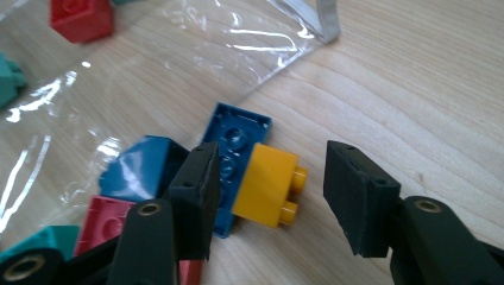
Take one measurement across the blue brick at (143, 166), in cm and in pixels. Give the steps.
Actual size ≈ 3.3 cm
Edge pixels: (121, 198), (165, 137)
Size in the image = √((165 - 121)² + (198 - 137)²) = 75 px
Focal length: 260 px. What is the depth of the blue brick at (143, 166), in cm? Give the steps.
Distance from the camera = focal length · actual size / size in the image = 260 · 3.3 / 75 = 11.4 cm
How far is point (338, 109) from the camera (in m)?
0.143
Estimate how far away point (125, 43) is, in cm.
18.2
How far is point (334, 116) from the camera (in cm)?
14.2
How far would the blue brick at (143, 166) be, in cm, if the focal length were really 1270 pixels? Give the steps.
Distance from the camera = focal length · actual size / size in the image = 1270 · 3.3 / 75 = 55.9 cm
